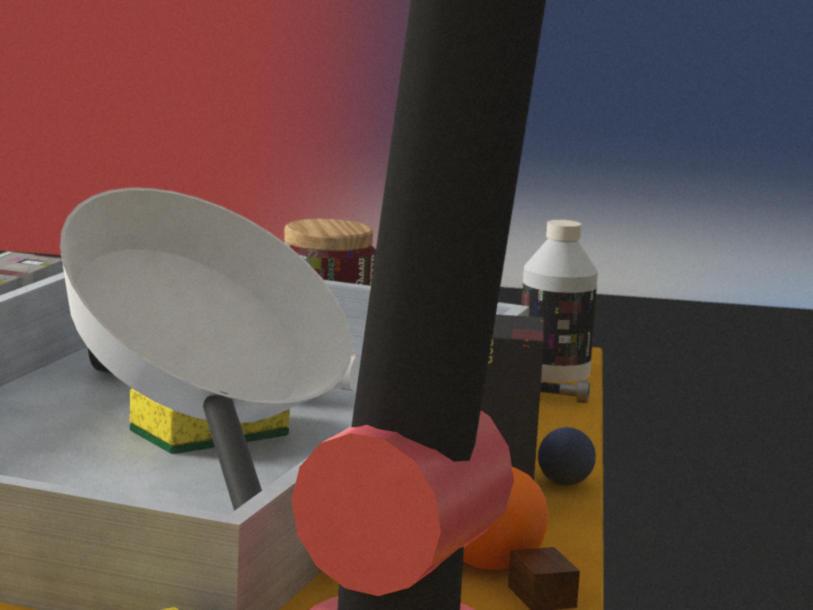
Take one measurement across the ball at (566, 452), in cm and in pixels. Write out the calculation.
Physical size: about 4.2 cm
Edges: (566, 427), (566, 484)
Apparent size = 484 - 427 = 57 px
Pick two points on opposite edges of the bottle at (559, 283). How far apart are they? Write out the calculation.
Physical size: about 14.4 cm
Edges: (553, 381), (564, 220)
Apparent size = sqrt((564 - 553)^2 + (381 - 220)^2) = 161 px
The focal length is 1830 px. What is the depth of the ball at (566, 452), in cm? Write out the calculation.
Depth = focal length * physical size / apparent size = 1830 * 4.2 / 57 = 134.8 cm
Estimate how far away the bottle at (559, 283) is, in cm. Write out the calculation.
Depth = focal length * physical size / apparent size = 1830 * 14.4 / 161 = 163.7 cm
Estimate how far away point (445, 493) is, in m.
0.927
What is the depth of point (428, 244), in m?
0.909
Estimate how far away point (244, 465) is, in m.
1.221
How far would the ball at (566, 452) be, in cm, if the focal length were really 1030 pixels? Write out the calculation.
Depth = focal length * physical size / apparent size = 1030 * 4.2 / 57 = 75.9 cm
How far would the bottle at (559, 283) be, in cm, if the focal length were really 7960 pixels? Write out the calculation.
Depth = focal length * physical size / apparent size = 7960 * 14.4 / 161 = 712.0 cm
